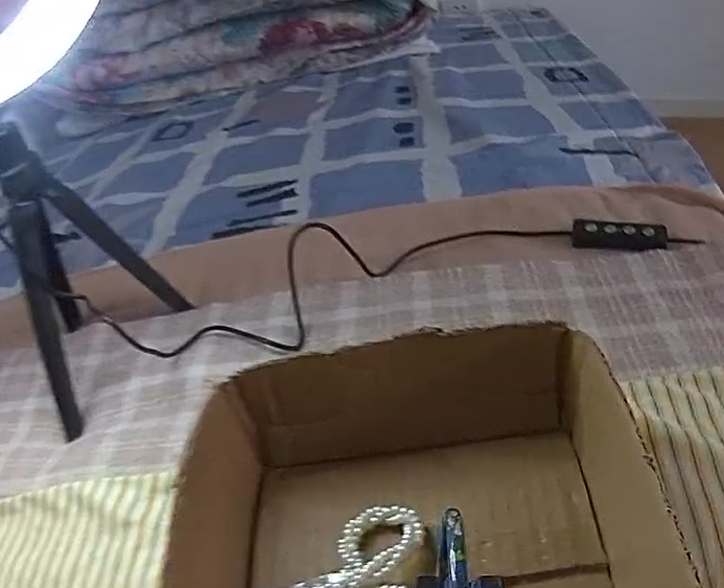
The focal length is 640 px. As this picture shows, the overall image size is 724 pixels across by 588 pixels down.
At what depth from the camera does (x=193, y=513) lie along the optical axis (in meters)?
0.237

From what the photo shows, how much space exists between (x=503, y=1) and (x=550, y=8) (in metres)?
0.113

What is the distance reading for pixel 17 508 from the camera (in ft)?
1.092

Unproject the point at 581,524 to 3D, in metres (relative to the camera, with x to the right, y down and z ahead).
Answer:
(0.092, 0.096, 0.247)

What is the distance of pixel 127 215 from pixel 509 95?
49.8cm

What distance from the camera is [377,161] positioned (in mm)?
681

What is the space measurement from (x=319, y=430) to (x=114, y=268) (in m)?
0.343

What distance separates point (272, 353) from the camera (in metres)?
0.406

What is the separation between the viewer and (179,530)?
223 millimetres

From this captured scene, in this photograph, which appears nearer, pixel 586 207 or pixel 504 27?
pixel 586 207

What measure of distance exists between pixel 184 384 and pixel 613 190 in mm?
376

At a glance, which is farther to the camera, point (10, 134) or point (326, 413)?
point (10, 134)

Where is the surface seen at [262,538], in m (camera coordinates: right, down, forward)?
(-0.048, 0.109, 0.277)

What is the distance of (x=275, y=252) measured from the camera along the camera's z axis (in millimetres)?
514

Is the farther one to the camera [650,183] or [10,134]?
[650,183]

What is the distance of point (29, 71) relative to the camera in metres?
0.317

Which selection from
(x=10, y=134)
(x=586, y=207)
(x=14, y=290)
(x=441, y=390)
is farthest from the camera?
(x=14, y=290)

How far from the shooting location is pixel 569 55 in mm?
969

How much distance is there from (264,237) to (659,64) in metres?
1.338

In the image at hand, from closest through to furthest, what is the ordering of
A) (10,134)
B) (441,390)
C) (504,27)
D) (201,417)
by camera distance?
1. (201,417)
2. (441,390)
3. (10,134)
4. (504,27)

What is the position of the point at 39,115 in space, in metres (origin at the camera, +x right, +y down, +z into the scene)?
(-0.619, -0.366, 1.094)

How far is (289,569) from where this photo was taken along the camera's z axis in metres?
0.260

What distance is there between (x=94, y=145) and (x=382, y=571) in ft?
3.268
